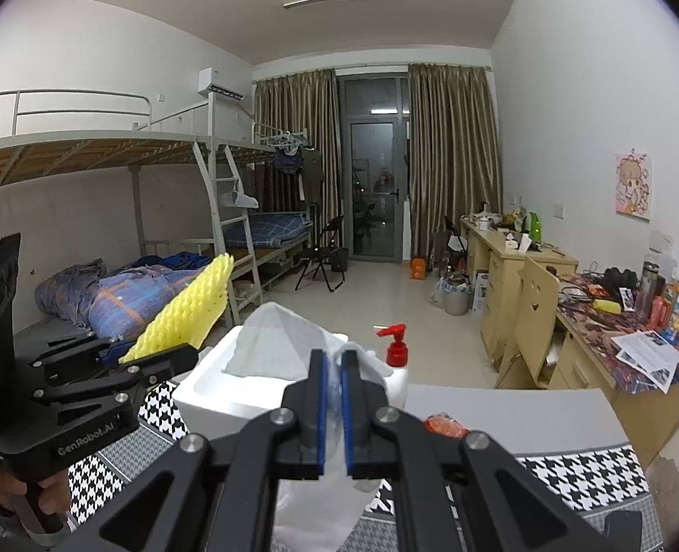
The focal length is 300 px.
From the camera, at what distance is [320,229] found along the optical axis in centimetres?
395.9

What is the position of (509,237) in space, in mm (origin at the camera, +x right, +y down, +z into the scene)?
(1143, -264, 1731)

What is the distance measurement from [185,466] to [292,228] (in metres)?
3.506

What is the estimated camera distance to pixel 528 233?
2260 mm

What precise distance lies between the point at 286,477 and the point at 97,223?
263.0cm

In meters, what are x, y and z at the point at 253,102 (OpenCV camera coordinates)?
(-1.265, -2.581, 3.681)

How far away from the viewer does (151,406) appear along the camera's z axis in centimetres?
43.0

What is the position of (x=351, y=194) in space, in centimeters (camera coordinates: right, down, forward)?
(17.1, -111.7, 394.3)

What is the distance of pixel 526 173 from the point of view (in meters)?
2.304

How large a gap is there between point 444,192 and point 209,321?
3.683m

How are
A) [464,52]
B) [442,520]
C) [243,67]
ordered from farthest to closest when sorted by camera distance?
1. [243,67]
2. [464,52]
3. [442,520]

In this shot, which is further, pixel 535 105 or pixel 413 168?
pixel 413 168

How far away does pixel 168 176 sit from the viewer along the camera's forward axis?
247.7 centimetres

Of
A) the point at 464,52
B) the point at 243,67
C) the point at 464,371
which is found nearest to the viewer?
the point at 464,371

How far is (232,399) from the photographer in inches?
10.99

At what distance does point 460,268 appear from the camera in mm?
2884

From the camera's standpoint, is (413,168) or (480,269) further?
(413,168)

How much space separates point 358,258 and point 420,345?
2.310 metres

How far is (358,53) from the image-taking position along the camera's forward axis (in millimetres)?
3133

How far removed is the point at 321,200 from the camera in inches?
149.46

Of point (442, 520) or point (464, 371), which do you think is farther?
point (464, 371)

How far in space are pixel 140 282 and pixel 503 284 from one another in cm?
203.7

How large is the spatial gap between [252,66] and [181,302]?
4.768m
